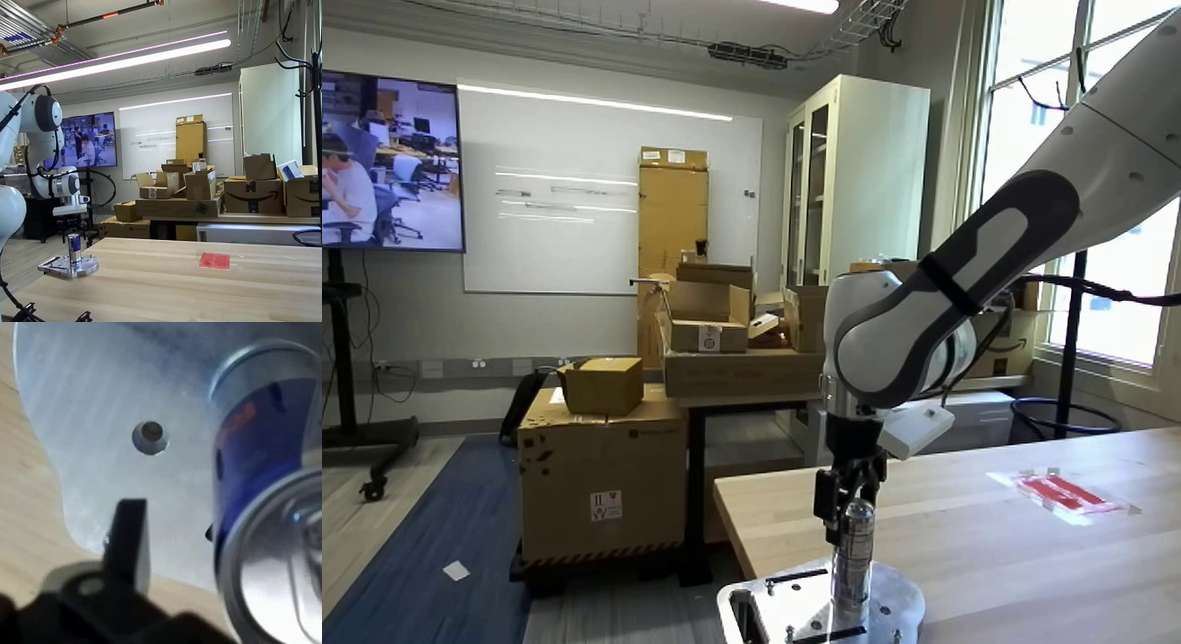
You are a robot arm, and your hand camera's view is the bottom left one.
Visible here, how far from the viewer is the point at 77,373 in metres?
0.258

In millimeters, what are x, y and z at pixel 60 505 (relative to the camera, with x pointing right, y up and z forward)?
(-45, -10, 294)

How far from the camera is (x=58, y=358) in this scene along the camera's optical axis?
25.6 centimetres

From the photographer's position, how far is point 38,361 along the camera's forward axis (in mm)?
257

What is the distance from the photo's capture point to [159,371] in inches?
10.12

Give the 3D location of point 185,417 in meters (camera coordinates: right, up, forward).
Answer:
(0.010, 0.027, 0.263)

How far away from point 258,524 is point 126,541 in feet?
0.099

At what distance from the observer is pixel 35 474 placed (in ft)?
0.950

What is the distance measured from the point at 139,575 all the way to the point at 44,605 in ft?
0.074

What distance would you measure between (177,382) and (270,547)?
0.128 metres

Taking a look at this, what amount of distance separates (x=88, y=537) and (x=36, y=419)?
58mm

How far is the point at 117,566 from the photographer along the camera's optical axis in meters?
0.128

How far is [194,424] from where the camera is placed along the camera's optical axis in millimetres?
264

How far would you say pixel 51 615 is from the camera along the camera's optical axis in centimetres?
11.8

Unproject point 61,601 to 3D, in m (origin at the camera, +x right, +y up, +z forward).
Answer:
(-0.018, -0.021, 0.116)

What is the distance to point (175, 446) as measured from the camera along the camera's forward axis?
268 millimetres
